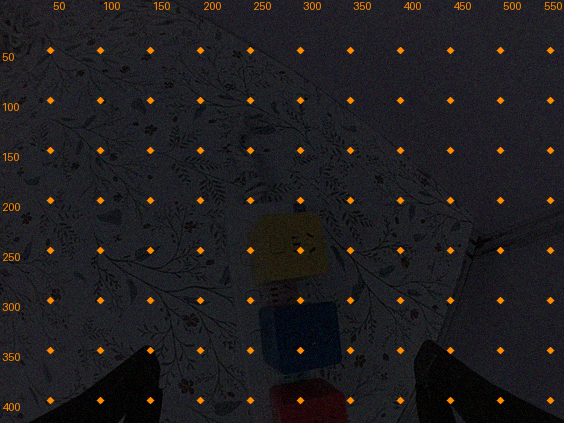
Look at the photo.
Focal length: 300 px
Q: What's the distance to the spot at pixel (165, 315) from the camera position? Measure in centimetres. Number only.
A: 29.5
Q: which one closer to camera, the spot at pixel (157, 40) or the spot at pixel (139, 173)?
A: spot at pixel (139, 173)
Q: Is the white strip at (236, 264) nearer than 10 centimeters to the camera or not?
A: no
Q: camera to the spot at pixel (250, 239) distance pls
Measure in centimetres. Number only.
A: 30.0
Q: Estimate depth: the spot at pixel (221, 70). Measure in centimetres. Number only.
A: 42.0
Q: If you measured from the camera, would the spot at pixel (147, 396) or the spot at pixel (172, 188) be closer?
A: spot at pixel (147, 396)
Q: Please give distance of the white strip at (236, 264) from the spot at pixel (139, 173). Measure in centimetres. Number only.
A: 16.5
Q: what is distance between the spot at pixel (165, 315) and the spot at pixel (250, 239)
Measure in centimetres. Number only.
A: 12.8
